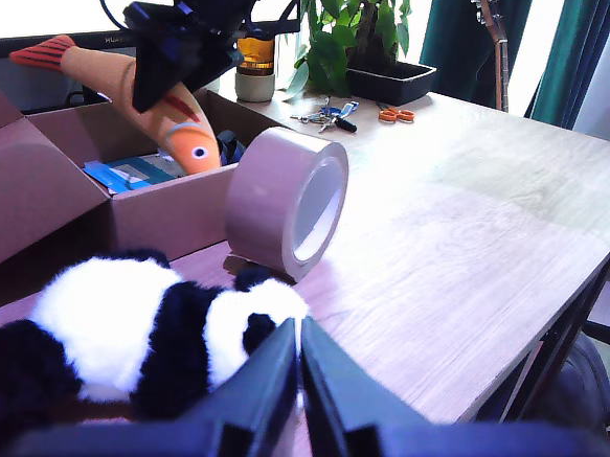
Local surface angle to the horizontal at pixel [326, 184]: 80°
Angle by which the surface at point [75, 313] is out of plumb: 56°
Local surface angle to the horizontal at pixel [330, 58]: 83°
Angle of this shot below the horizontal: 31°
